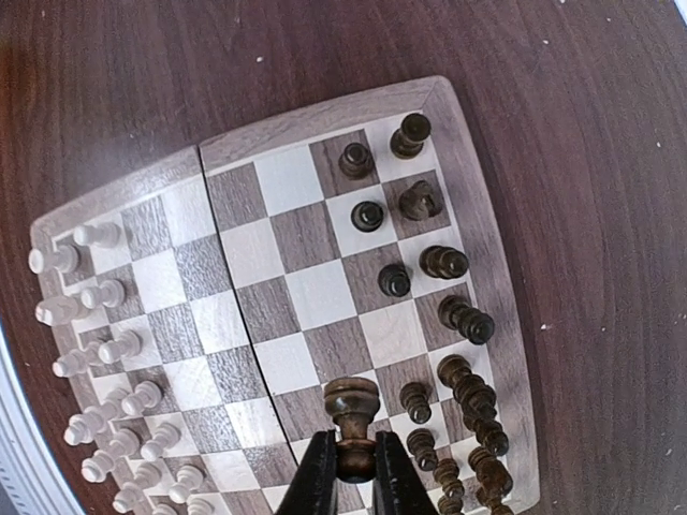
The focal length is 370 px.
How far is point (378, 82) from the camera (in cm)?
20.6
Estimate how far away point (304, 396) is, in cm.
18.6
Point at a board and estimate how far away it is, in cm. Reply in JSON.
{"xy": [256, 305], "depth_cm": 18.4}
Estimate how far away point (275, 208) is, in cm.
18.3
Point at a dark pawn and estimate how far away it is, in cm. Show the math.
Location: (406, 144)
Edges: (399, 128), (423, 145)
Size in pixels = sqrt((423 - 399)^2 + (145 - 128)^2) = 29 px
Physical size ≈ 1.3 cm
Depth = focal length * physical size / size in pixels = 370 * 1.3 / 29 = 16.6 cm
